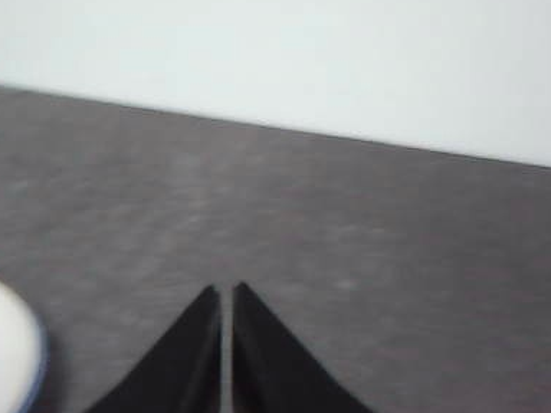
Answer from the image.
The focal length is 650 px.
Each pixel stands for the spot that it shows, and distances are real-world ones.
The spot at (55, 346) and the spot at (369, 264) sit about 26.0 cm from each other.
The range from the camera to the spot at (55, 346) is 44.9 cm.
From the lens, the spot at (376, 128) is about 75.4 cm away.
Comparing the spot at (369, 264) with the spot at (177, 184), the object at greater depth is the spot at (177, 184).
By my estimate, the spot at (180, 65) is 76.5 cm from the camera.
